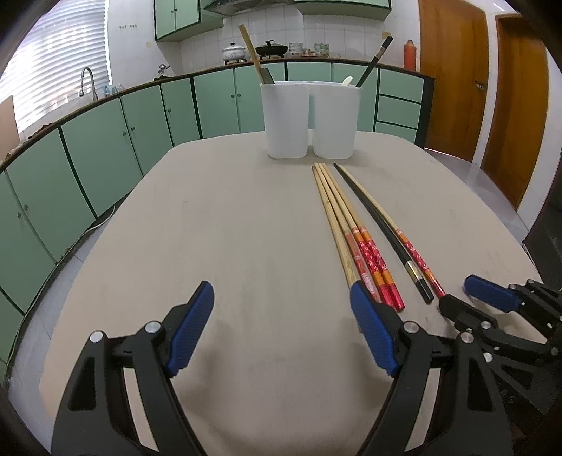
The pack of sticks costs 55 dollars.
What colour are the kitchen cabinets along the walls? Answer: The cabinets are a muted green.
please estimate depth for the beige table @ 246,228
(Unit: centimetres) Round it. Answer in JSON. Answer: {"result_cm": 21}
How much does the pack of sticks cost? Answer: 55 dollars
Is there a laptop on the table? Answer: No, there isn't.
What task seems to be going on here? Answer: The gripper seems to be picking up or sorting the thin sticks lying on the table.
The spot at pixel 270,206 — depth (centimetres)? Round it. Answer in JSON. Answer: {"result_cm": 24}
